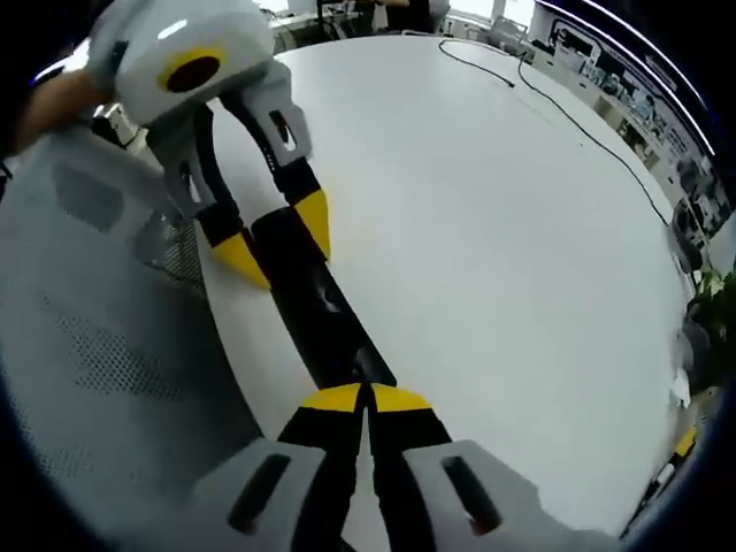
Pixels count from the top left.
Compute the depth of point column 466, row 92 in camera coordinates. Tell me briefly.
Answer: Depth: 29.4 cm.
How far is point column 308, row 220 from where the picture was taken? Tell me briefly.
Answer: Roughly 13.9 cm.
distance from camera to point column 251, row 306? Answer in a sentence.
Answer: That's 15.9 cm.
